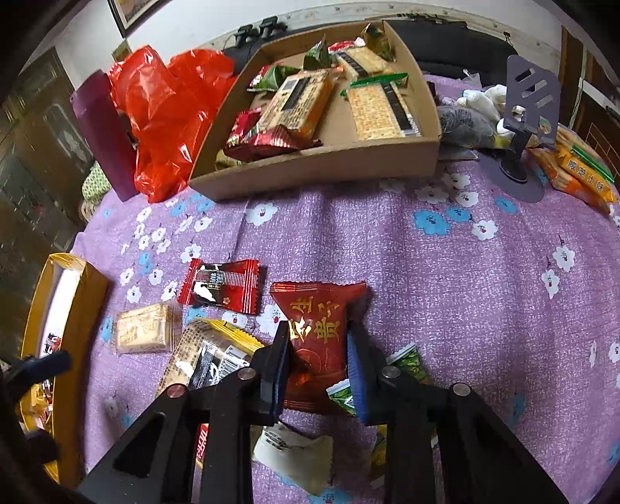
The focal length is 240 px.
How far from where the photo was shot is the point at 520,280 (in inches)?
4.50

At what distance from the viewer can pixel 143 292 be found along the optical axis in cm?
18.0

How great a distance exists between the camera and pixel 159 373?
140 mm

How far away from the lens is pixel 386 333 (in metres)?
0.125

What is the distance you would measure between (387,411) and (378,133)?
16.6 centimetres

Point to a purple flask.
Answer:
[105, 139]

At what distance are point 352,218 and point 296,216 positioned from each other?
4.1 cm

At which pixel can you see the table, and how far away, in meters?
(446,291), 0.128 meters

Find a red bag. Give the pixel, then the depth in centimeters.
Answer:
(166,113), 18.6 centimeters

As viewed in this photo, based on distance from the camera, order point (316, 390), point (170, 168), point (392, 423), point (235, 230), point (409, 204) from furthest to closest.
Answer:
point (170, 168) → point (235, 230) → point (409, 204) → point (316, 390) → point (392, 423)

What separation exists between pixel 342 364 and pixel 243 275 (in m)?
0.088

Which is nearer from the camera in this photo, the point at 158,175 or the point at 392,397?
the point at 392,397

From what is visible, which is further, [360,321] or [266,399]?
[360,321]

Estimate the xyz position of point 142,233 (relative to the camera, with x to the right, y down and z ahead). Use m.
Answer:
(-0.205, -0.039, 0.225)

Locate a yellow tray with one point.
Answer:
(83, 287)

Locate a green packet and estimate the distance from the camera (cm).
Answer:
(407, 363), 10.8 cm

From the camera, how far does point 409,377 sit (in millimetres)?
75

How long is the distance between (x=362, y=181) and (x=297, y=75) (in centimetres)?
16.2

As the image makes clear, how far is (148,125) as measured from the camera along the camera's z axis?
7.50 inches

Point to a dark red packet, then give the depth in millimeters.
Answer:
(318, 329), 107 millimeters

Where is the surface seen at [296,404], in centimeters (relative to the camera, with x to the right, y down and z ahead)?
(-1.0, 6.6, 10.1)

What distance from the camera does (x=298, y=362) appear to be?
10.3cm

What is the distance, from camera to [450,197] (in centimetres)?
16.2
